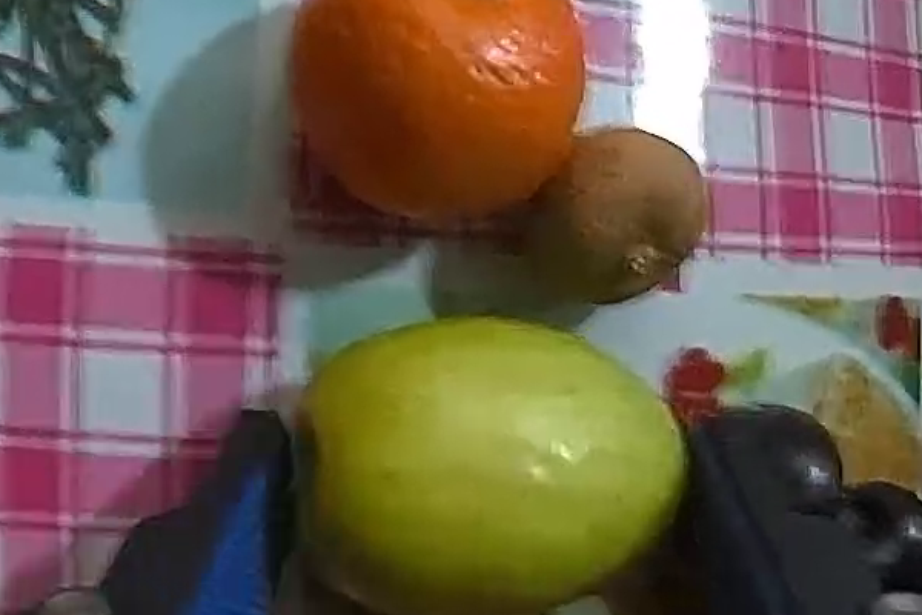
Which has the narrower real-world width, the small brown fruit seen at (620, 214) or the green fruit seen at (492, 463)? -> the small brown fruit
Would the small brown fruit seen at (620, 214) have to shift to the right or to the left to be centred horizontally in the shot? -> left
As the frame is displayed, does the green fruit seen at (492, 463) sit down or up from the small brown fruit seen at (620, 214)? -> down
